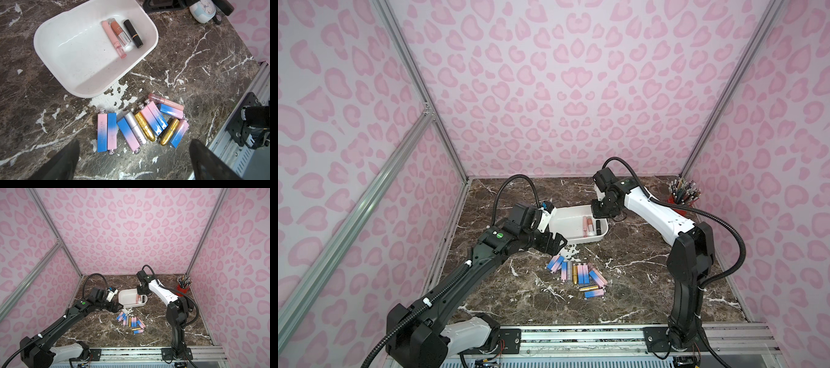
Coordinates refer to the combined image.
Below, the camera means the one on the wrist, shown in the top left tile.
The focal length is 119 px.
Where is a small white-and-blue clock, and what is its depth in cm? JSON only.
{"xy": [202, 10], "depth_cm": 43.1}
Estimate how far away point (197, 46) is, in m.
0.430
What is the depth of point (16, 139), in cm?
22.0
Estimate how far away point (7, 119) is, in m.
0.223
